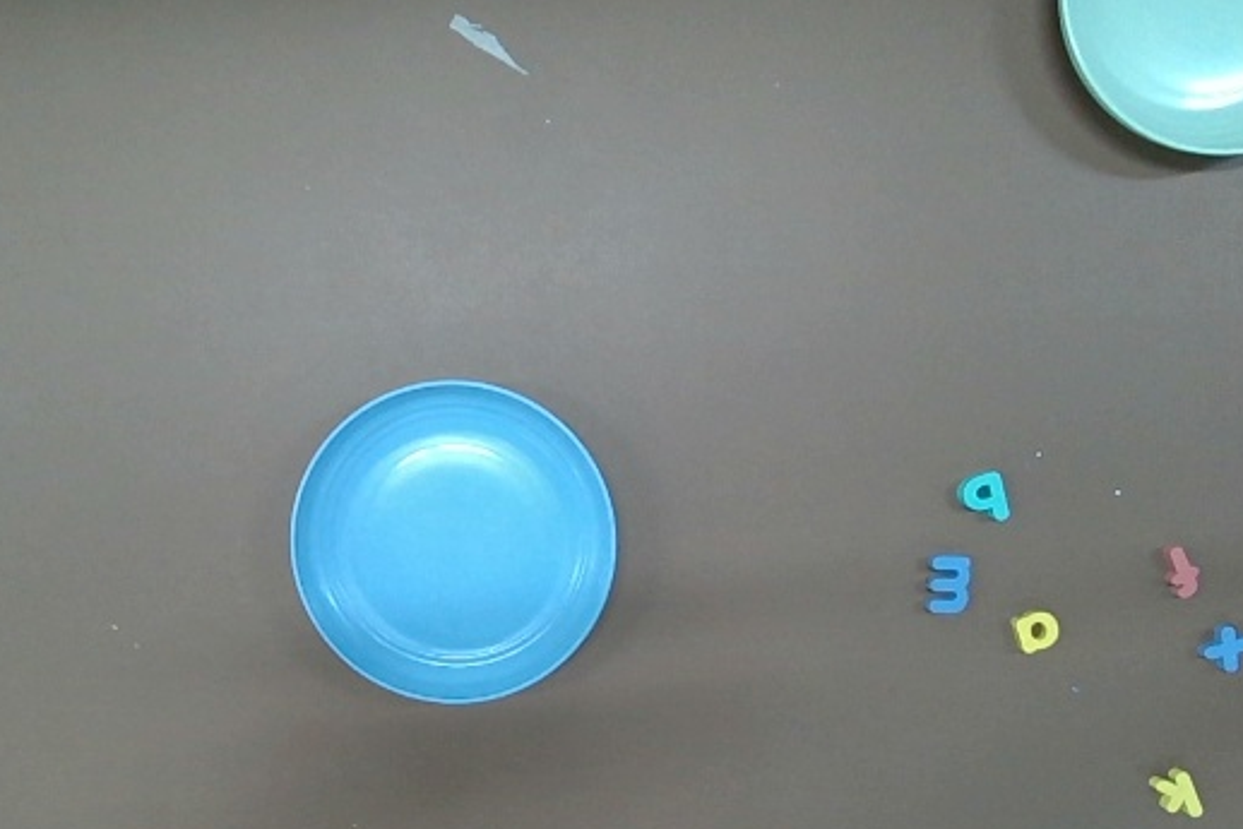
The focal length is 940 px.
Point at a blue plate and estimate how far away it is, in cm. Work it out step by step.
Position in the image: (453, 527)
Opposite edges: (292, 543), (614, 543)
Size in the image = 614 - 292 = 322 px
Physical size ~ 19.4 cm
Distance = focal length * physical size / size in the image = 940 * 19.4 / 322 = 56.6 cm
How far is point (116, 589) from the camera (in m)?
0.594
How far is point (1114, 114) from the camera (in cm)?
53.6
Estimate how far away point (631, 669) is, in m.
0.594
